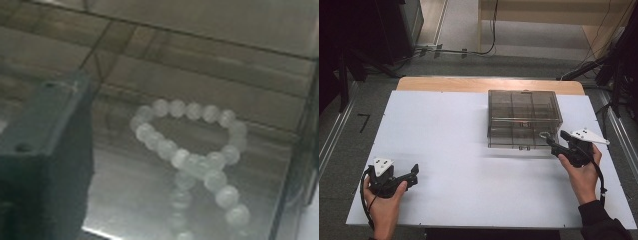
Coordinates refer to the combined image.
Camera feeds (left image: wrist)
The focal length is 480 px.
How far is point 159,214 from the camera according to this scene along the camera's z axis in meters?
0.184

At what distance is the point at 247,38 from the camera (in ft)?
0.434

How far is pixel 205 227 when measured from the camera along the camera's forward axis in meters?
0.180

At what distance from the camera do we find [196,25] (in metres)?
0.135

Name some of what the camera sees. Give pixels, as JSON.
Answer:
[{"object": "white bead bracelet", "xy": [201, 161]}]
